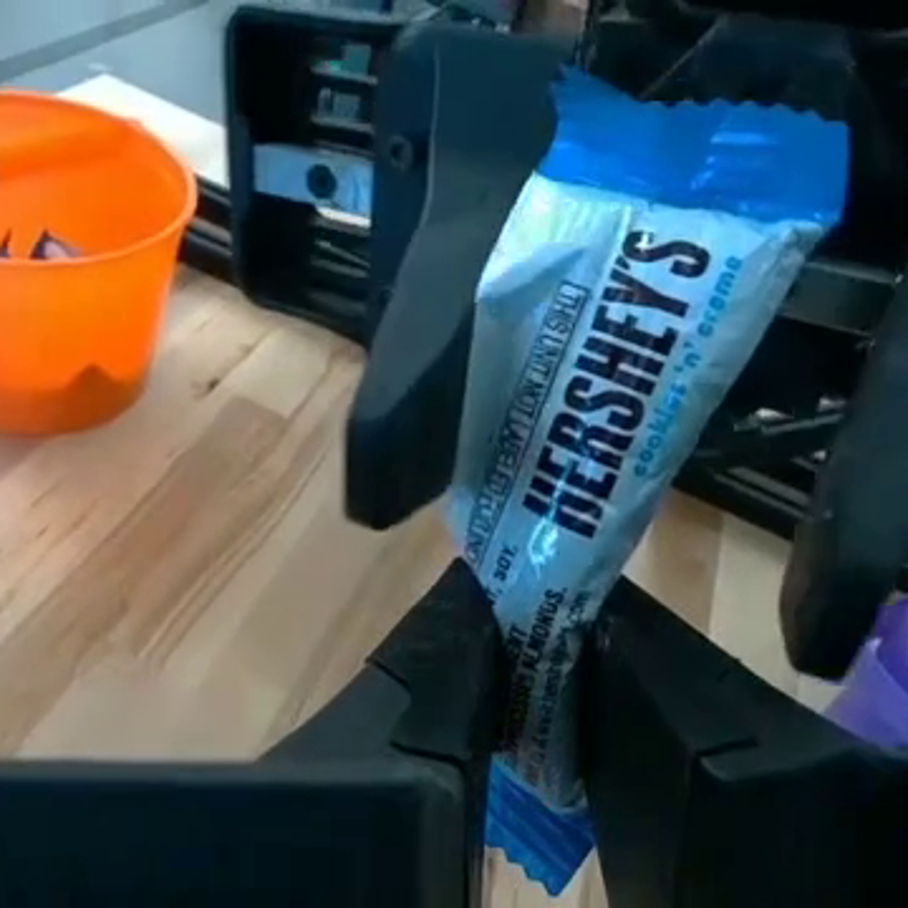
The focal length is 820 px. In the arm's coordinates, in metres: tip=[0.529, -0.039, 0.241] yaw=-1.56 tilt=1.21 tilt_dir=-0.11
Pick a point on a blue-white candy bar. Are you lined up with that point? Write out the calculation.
Blue-white candy bar: pixel (616, 377)
Where the gripper would land, going straight down: (532, 602)
Gap right in the picture ≈ -0.006 m, ignoring height (the point only appears right of the landing spot because of the viewpoint)
Gap up in the picture ≈ -0.004 m
Picture right, in the arm's axes = (cos(yaw), sin(yaw)) = (cos(-1.56), sin(-1.56)) = (0.011, -1.000)
Picture up, in the arm's axes = (-sin(yaw), cos(yaw)) = (1.000, 0.011)
Move = gap right × picture right + gap up × picture up = -0.006 × (0.011, -1.000) + (-0.004) × (1.000, 0.011) = (-0.004, 0.006) m
New position = tip + move = (0.529, -0.039) + (-0.004, 0.006) = (0.525, -0.033) m
Length of the move = √((-0.004)² + 0.006²) = 0.007 m
Lined up (within 0.02 m)? 0.007 < 0.02, so yes
